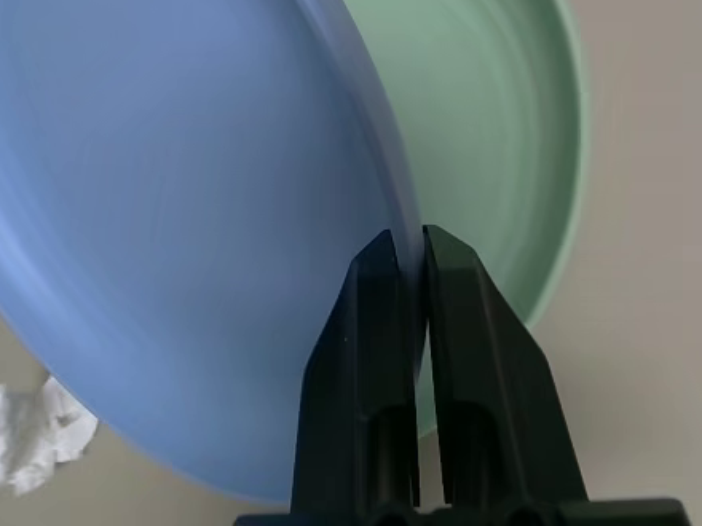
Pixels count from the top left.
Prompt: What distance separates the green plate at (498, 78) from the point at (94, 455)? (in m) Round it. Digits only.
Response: 0.22

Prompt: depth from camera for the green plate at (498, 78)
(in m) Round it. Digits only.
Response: 0.19

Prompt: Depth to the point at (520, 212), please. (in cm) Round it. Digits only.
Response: 19

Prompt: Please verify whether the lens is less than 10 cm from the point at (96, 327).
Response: No.

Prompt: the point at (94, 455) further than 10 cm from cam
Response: Yes.

